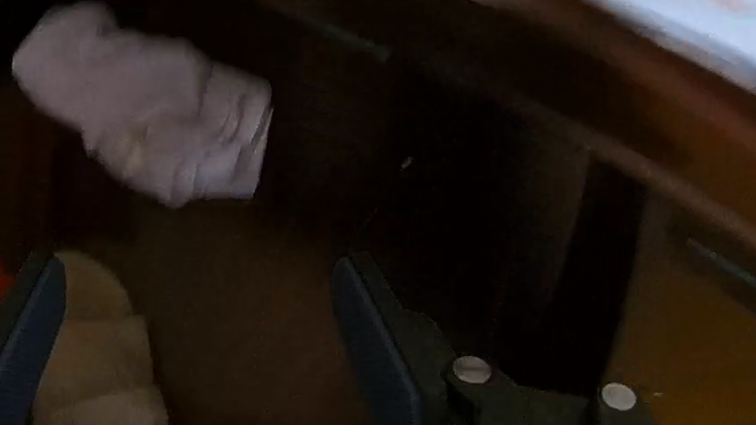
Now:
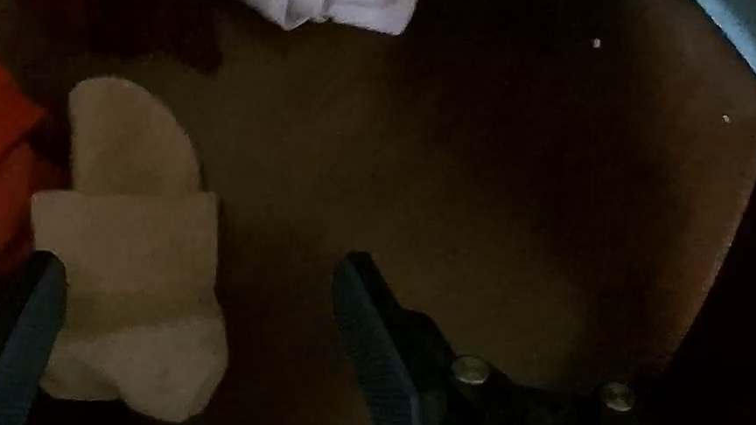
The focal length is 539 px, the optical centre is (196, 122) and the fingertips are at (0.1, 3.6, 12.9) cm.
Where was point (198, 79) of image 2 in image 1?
[122, 248]
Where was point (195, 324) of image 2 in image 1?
[143, 391]
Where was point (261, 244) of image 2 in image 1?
[182, 345]
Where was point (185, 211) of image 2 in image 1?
[125, 326]
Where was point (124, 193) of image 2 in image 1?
[82, 320]
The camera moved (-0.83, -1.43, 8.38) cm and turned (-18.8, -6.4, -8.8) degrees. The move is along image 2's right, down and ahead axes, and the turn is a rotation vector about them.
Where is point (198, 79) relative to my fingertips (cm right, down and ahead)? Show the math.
Match in image 1: (122, 248)
Lens distortion: too large to triangulate
Depth ≈ 16.4 cm
Right of the camera = (x - centre x) × depth / focal length = (198 - 196) × 16.4 / 539 = 0.1 cm
Down from the camera = (y - centre y) × depth / focal length = (79 - 122) × 16.4 / 539 = -1.3 cm
From the fingertips = (right, down, depth) - fingertips = (0.1, -1.3, 16.4) - (0.1, 3.6, 12.9) = (0.0, -4.9, 3.5) cm
Would the fingertips close on that exact spot? no
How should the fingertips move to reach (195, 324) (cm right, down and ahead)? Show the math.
Match in image 1: (143, 391)
Lens distortion: too large to triangulate
Depth ≈ 12.8 cm
Right of the camera ≈ 0.0 cm
Down from the camera ≈ 5.1 cm
From the fingertips = (right, down, depth) - fingertips = (0.0, 5.1, 12.8) - (0.1, 3.6, 12.9) = (-0.1, 1.5, -0.1) cm
Would the fingertips close on that exact spot? maybe
